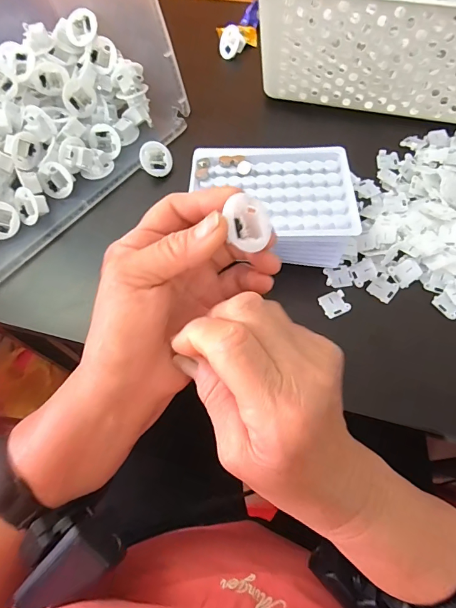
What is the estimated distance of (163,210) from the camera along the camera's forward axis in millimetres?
234

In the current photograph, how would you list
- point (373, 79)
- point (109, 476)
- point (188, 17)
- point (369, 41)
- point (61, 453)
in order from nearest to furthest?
point (61, 453) → point (109, 476) → point (369, 41) → point (373, 79) → point (188, 17)

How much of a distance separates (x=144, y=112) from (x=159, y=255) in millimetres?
266

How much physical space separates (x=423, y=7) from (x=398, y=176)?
0.130 meters

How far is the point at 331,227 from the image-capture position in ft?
0.963

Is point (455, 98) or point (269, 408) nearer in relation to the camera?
point (269, 408)

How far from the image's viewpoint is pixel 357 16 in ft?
1.051

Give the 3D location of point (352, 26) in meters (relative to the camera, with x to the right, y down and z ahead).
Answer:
(0.106, -0.236, 0.327)

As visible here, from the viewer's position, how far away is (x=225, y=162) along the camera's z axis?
0.332 m

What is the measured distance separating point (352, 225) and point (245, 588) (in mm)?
261

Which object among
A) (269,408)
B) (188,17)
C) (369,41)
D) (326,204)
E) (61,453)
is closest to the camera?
(269,408)

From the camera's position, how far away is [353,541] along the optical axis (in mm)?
202

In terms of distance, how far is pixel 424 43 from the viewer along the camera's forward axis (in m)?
0.329

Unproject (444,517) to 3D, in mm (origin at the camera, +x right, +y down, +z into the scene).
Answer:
(122, 120, 217)

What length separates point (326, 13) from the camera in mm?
325

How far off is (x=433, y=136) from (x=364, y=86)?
0.086 metres

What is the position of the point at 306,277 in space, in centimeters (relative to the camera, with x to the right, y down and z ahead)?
(6.7, -2.3, 32.6)

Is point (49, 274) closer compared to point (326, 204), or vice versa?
point (326, 204)

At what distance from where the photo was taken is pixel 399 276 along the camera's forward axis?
32.1 cm

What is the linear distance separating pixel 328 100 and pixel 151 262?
1.026ft

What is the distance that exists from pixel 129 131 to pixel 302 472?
0.366m

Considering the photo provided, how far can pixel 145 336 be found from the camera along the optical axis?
209 millimetres

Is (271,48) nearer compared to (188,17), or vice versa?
(271,48)
